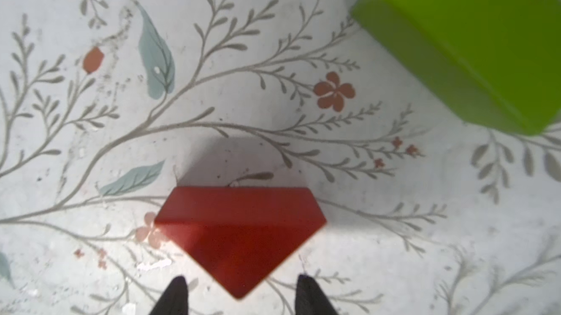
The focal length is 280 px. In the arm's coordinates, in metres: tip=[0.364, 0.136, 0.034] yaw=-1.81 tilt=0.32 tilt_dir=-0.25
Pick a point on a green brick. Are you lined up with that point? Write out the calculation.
Green brick: at (481, 14)
Going straight down, the gripper lands at: (247, 294)
Error right in the picture ≈ 0.065 m
Error up in the picture ≈ 0.084 m
Picture right, in the arm's axes = (cos(yaw), sin(yaw)) = (cos(-1.81), sin(-1.81)) = (-0.237, -0.972)
Picture up, in the arm's axes = (-sin(yaw), cos(yaw)) = (0.972, -0.237)
Move = error right · picture right + error up · picture up = 0.065 · (-0.237, -0.972) + 0.084 · (0.972, -0.237) = (0.066, -0.083) m
New position = tip + move = (0.364, 0.136) + (0.066, -0.083) = (0.430, 0.053) m
Distance to move = √(0.066² + (-0.083)²) = 0.106 m
Lined up (within 0.02 m)? 0.106 ≥ 0.02, so no
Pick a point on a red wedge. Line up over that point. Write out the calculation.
Red wedge: at (239, 239)
Going straight down, the gripper lands at: (247, 294)
Error right in the picture ≈ -0.003 m
Error up in the picture ≈ 0.020 m
Picture right, in the arm's axes = (cos(yaw), sin(yaw)) = (cos(-1.81), sin(-1.81)) = (-0.237, -0.972)
Picture up, in the arm's axes = (-sin(yaw), cos(yaw)) = (0.972, -0.237)
Move = error right · picture right + error up · picture up = -0.003 · (-0.237, -0.972) + 0.020 · (0.972, -0.237) = (0.020, -0.002) m
New position = tip + move = (0.364, 0.136) + (0.020, -0.002) = (0.384, 0.134) m
Distance to move = √(0.020² + (-0.002)²) = 0.02010 m
Lined up to begin with (within 0.02 m)? 0.02010 ≥ 0.02, so no
